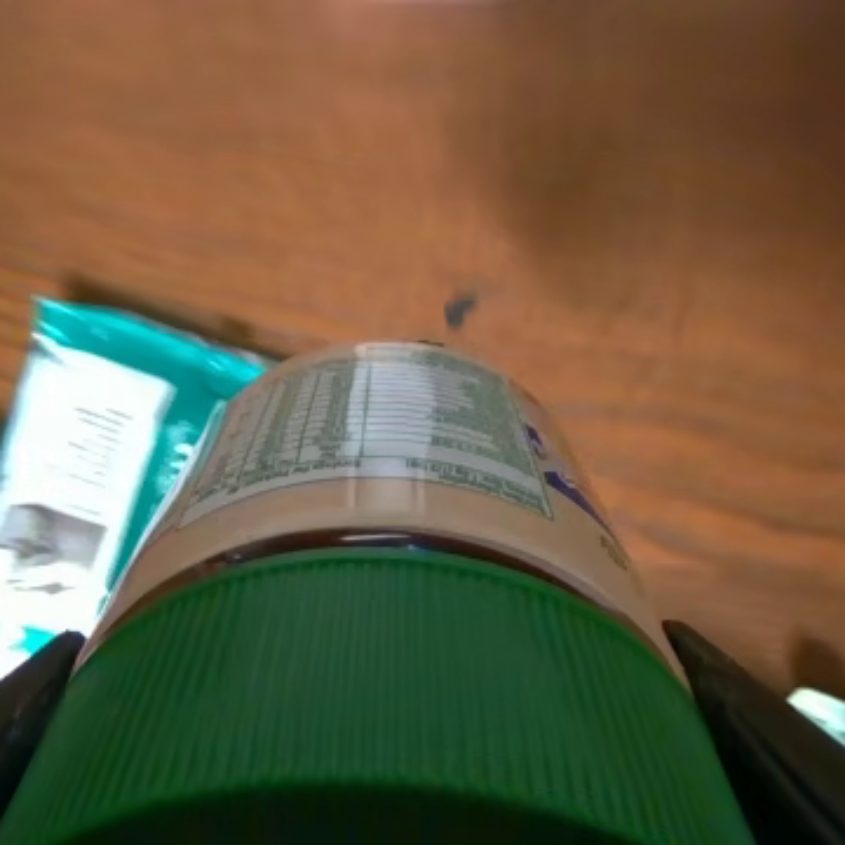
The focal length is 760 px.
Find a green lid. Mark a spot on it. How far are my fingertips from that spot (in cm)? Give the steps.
Where the fingertips would meet: pixel (359, 698), depth ~ 9.5 cm
Green lid: pixel (364, 693), depth ~ 5.5 cm
Ahead = object depth - fingertip depth = 5.5 - 9.5 = -4.0 cm
Right of the fingertips ~ 0.0 cm
Down from the fingertips ~ -1.5 cm
Straight-line distance = sqrt(ahead**2 + right**2 + down**2) = sqrt((-4.0)**2 + 0.0**2 + (-1.5)**2) = 4.3 cm
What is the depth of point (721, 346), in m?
0.28
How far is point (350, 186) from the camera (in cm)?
30.5
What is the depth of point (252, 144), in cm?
31.1
